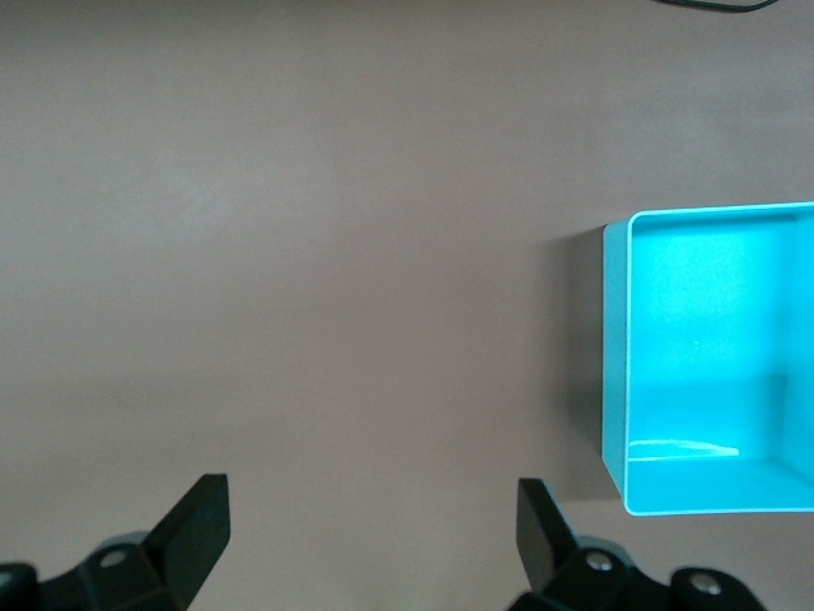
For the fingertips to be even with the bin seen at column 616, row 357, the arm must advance 36.4 cm.
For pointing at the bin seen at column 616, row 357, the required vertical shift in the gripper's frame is down.
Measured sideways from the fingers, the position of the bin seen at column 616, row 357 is 23.8 cm right.
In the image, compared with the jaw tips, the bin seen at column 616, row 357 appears higher.
